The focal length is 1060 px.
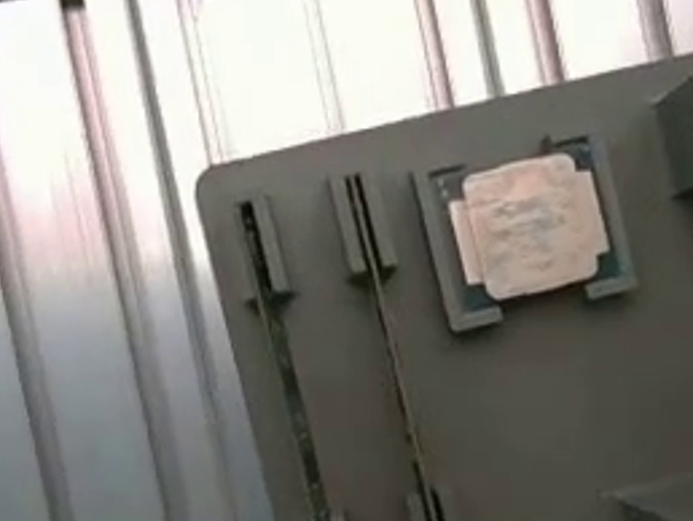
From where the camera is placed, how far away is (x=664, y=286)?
366 millimetres

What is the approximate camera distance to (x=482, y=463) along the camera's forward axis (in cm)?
35.7

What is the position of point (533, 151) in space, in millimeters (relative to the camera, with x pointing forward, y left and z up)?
(369, -64, 37)

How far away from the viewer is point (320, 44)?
387mm

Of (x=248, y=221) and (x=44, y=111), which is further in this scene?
(x=44, y=111)

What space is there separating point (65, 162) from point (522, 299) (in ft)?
0.55

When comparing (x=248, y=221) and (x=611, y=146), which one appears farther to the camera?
(x=611, y=146)

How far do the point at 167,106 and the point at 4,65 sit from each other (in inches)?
2.34

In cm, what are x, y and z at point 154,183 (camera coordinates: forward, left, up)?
(37.8, 6.7, 2.6)

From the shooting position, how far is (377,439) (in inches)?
14.06

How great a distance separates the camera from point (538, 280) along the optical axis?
1.158 feet

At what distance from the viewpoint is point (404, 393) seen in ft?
1.13

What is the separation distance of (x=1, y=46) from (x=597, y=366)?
0.24 metres

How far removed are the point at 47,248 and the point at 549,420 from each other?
0.18 meters

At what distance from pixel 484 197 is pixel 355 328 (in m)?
0.06

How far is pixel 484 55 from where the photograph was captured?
0.38 m

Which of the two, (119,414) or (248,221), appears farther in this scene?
(119,414)

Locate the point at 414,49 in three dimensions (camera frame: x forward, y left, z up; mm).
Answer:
(385, -24, 73)

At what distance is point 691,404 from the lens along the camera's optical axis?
1.187 ft

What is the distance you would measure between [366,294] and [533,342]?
5.9 cm

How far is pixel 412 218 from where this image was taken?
1.197ft
